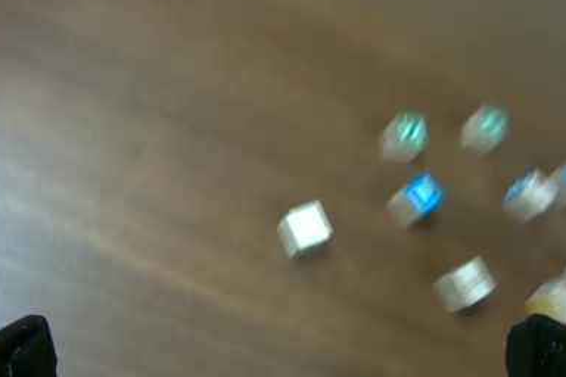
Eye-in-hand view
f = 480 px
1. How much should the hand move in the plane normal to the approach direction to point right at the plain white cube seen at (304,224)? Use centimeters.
right 1.2 centimeters, down 14.2 centimeters
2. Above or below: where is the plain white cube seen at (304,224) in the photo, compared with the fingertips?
above
